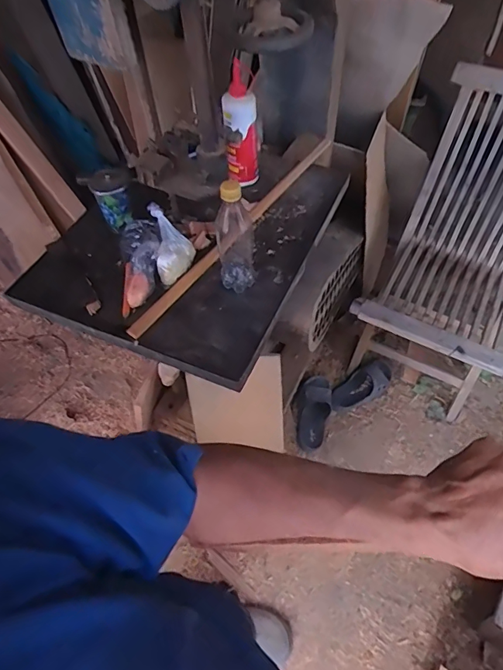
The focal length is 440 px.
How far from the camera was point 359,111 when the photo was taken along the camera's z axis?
1.24m

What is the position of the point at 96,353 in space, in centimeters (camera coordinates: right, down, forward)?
(-67.2, 7.8, 193.0)

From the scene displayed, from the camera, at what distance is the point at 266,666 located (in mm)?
534

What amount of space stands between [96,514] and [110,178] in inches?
30.32

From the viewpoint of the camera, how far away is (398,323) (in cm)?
131.6

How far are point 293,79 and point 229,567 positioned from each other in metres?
1.38

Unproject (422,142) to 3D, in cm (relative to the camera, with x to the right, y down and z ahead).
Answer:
(82.4, -92.7, 213.6)

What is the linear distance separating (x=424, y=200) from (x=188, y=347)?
1.09m

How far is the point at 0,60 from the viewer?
139.6cm

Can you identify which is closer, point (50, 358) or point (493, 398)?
point (493, 398)

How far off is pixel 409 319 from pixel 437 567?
744 millimetres

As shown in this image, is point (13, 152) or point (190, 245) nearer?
point (190, 245)

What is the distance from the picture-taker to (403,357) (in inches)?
69.32

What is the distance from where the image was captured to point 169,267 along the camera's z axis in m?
0.83

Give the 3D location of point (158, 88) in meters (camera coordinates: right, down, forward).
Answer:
(-0.152, -0.406, 0.728)

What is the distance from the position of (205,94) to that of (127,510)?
1.909ft

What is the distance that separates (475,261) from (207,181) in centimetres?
106.8

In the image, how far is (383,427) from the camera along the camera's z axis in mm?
1644

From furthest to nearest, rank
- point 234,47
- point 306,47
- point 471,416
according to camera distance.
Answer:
point 471,416 → point 306,47 → point 234,47

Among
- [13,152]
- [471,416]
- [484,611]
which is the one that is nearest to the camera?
[484,611]

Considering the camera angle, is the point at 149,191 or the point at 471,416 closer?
the point at 149,191

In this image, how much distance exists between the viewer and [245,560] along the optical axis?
4.512 feet

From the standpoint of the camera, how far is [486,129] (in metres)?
1.32
